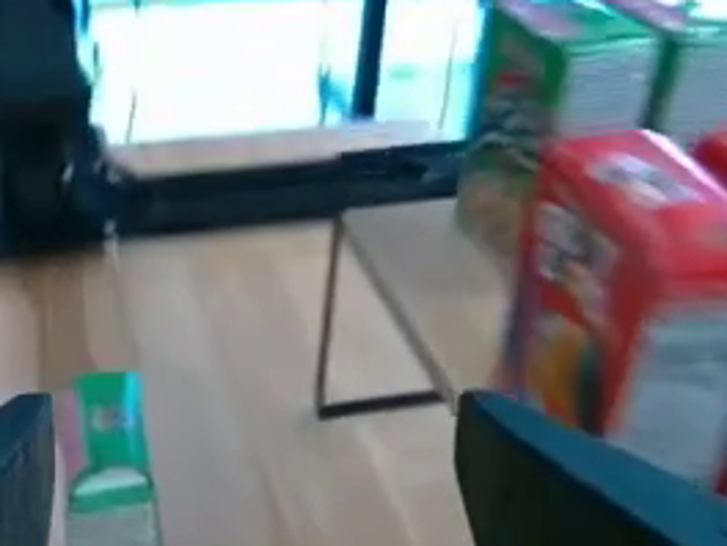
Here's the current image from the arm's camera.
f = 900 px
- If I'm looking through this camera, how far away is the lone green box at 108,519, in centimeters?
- 34.4 cm
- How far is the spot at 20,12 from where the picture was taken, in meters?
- 0.611 m
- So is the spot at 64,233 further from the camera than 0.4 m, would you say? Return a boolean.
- true
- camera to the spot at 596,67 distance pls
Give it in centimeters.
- 38.0 cm
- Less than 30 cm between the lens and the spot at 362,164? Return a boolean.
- false
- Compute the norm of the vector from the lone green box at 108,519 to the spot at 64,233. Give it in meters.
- 0.396 m
